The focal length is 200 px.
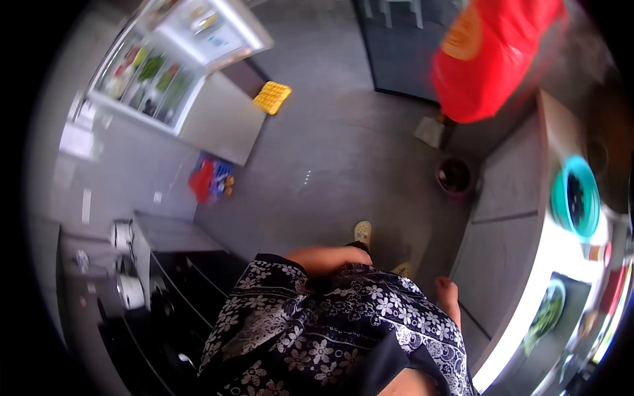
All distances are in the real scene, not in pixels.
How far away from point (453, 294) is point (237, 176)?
1.851 meters

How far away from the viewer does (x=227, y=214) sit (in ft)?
5.385

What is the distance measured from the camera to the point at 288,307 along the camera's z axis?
0.181m

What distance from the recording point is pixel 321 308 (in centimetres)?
21.5

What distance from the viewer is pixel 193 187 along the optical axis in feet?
5.359

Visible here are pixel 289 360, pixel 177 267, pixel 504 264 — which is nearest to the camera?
pixel 289 360

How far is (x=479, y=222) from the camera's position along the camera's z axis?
891mm

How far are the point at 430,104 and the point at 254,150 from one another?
1.504 meters

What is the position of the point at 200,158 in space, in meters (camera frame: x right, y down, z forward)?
(-1.348, -0.383, 1.649)

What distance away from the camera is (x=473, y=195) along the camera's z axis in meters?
1.081

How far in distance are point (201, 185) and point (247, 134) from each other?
672mm

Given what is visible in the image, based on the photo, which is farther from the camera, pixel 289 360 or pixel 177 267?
pixel 177 267

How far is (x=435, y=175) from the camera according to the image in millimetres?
1098

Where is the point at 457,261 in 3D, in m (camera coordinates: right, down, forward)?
(0.739, 0.397, 1.043)

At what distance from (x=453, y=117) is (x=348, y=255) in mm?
531

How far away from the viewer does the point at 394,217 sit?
1.748m

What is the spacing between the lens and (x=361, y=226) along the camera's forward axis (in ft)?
4.013

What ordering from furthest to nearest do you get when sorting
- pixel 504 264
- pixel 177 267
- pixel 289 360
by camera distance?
pixel 177 267
pixel 504 264
pixel 289 360

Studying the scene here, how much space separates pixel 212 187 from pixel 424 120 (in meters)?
1.831

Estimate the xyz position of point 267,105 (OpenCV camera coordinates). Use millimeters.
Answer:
(-616, -808, 1597)

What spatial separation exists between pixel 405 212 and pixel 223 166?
167.2 centimetres

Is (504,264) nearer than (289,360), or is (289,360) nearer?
(289,360)
